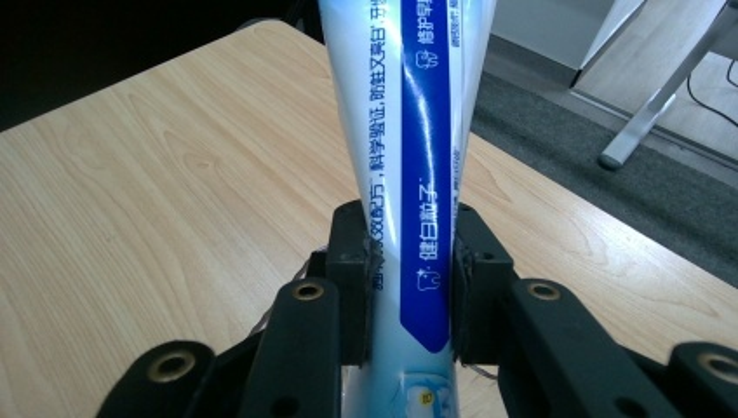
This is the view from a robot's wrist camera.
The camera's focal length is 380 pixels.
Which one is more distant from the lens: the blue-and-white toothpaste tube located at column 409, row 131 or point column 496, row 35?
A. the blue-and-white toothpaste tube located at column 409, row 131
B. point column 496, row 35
B
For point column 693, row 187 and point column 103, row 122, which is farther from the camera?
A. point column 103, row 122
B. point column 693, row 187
B
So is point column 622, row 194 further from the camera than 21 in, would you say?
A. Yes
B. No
A
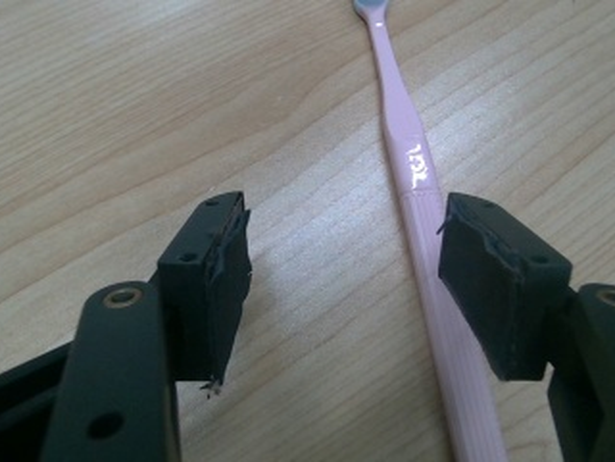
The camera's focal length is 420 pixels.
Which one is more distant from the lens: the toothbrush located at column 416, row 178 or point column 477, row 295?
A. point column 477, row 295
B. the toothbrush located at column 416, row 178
B
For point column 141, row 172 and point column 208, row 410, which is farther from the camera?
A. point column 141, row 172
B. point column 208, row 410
A
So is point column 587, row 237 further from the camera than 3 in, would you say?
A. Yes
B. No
A
